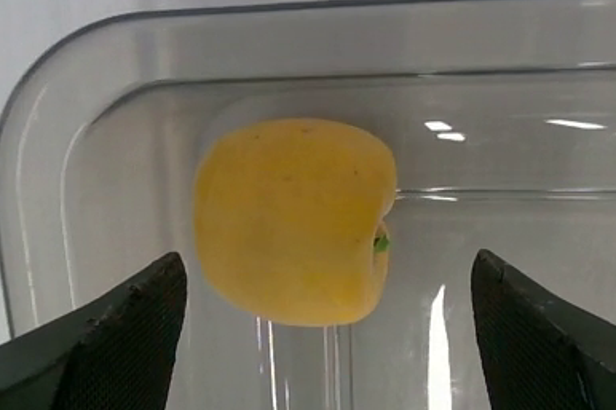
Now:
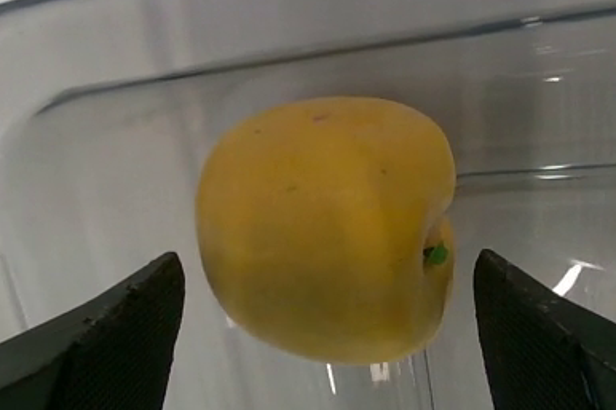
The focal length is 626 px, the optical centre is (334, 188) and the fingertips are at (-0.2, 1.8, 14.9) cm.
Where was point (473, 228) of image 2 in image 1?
[396, 231]
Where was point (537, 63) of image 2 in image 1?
[453, 108]
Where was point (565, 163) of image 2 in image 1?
[468, 186]
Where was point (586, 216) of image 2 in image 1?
[479, 227]
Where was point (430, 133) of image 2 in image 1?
[383, 150]
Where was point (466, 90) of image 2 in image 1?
[401, 124]
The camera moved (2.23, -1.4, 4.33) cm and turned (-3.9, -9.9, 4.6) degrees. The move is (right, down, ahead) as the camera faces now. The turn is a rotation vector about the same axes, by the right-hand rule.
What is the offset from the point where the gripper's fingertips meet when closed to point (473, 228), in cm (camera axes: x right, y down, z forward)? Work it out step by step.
In image 1: (396, 231)
Lens distortion: small
With the camera's turn undone = (396, 231) rotated by (3.9, 9.9, -4.6) degrees = (510, 179)
Parallax in y = 179 - 228 = -49 px
Pixels from centre = 179 - 188 = -9 px
Depth = (focal length * move down - pixels from centre * move ahead) / parallax = (626 * (-1.4) - (-9) * 4.33) / (-49) = (-876.4 - (-38.97)) / (-49) = -837.43 / (-49) = 17.1 cm
Right of the camera = (x - centre x) * depth / focal length = (473 - 334) * 17.1 / 626 = 3.8 cm
Down from the camera = (y - centre y) * depth / focal length = (228 - 188) * 17.1 / 626 = 1.1 cm
From the fingertips = (right, down, depth) - fingertips = (3.8, 1.1, 17.1) - (-0.2, 1.8, 14.9) = (4.0, -0.7, 2.2) cm
If I closed now, would that point be between the fingertips? no
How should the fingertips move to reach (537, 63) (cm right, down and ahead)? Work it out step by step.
In image 1: (453, 108)
Lens distortion: small
With the camera's turn undone = (453, 108) rotated by (3.9, 9.9, -4.6) degrees = (563, 45)
Parallax in x = 563 - 537 = 26 px
Pixels from centre = 563 - 334 = 229 px
Depth = (focal length * move right - pixels from centre * move ahead) / parallax = (626 * 2.23 - 229 * 4.33) / 26 = (1395.98 - 991.57) / 26 = 404.41 / 26 = 15.6 cm
Right of the camera = (x - centre x) * depth / focal length = (537 - 334) * 15.6 / 626 = 5.1 cm
Down from the camera = (y - centre y) * depth / focal length = (63 - 188) * 15.6 / 626 = -3.1 cm
From the fingertips = (right, down, depth) - fingertips = (5.1, -3.1, 15.6) - (-0.2, 1.8, 14.9) = (5.3, -4.9, 0.7) cm
If I closed now, would that point be between the fingertips? no
